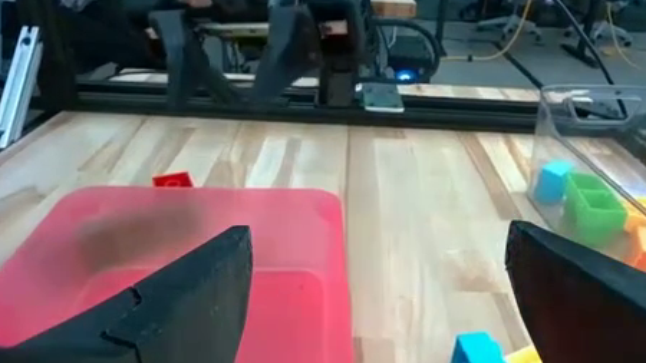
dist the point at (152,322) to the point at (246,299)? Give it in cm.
Close to 3.8 cm.
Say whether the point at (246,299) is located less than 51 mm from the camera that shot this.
nope
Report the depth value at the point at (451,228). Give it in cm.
Estimated at 41.1 cm.
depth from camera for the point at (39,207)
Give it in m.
0.426 m from the camera.
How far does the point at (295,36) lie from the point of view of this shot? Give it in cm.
33.0 cm from the camera.
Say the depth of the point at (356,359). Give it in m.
The point at (356,359) sits about 0.292 m away.
